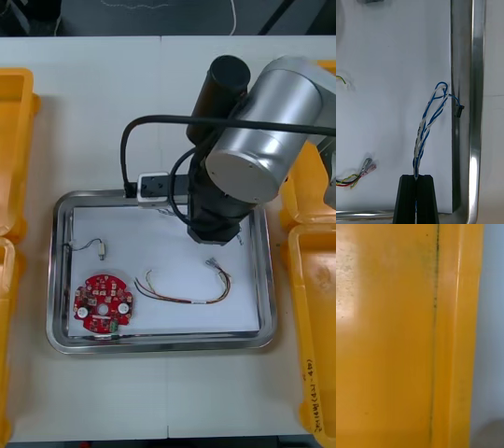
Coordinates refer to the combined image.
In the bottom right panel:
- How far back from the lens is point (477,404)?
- roughly 25.9 cm
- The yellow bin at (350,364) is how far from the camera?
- roughly 24.6 cm
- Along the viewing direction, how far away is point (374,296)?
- roughly 24.2 cm
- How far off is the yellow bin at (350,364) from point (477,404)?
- roughly 12.7 cm
